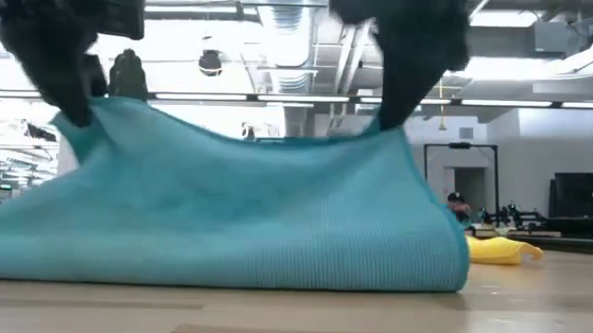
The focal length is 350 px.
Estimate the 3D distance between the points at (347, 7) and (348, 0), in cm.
1.2
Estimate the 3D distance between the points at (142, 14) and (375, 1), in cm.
20.5
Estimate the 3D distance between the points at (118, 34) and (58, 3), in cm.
8.2
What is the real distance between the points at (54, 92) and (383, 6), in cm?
27.6
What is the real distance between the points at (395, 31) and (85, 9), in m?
0.26
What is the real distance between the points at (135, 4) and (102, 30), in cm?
5.3
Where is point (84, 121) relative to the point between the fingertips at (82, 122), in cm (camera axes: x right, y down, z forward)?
0.3, 0.0, -0.3
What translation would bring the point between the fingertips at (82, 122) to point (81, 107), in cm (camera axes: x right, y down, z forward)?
0.2, -1.1, -0.4
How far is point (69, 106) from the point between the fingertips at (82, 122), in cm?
1.4
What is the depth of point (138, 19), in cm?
31.6
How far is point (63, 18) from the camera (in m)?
0.26
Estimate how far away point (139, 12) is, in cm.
30.3
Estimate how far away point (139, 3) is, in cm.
29.9
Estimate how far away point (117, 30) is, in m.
0.33
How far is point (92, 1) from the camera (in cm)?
29.2
